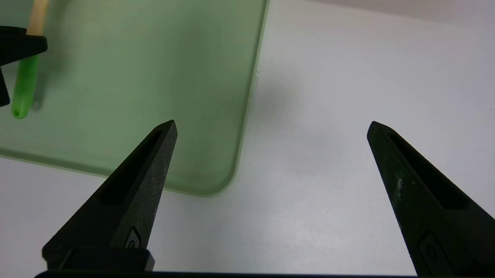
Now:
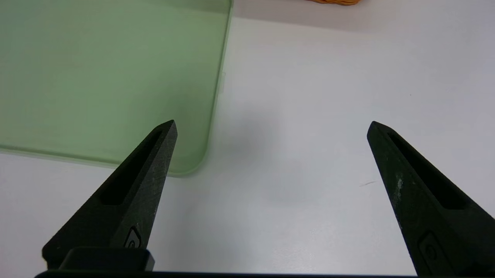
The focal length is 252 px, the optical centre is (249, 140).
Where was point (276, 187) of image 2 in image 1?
[312, 212]
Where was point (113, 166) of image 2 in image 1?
hidden
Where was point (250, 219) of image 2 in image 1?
[281, 245]
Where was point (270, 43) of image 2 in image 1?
[317, 32]
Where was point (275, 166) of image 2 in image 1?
[313, 189]
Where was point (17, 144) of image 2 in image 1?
[25, 148]
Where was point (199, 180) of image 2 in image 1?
[226, 199]
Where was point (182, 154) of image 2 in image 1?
[207, 169]
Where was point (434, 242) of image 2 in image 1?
on the gripper
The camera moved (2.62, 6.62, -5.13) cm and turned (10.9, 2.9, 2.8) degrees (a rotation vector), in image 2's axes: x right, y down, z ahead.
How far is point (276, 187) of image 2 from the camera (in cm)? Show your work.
Same point in image 1: (312, 212)
Lens distortion: small
Without the rotation = (312, 212) rotated by (-10.9, -2.9, -2.8) degrees = (308, 263)
Parallax in y = 263 - 187 = 76 px
Pixels from centre = 263 - 140 = 123 px
Depth = (focal length * move down - pixels from centre * move ahead) / parallax = (252 * 6.62 - 123 * (-5.13)) / 76 = (1668.24 - (-630.99)) / 76 = 2299.23 / 76 = 30.3 cm
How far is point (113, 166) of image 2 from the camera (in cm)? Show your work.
Same point in image 1: hidden, so can't triangulate
Depth ≈ 30.1 cm
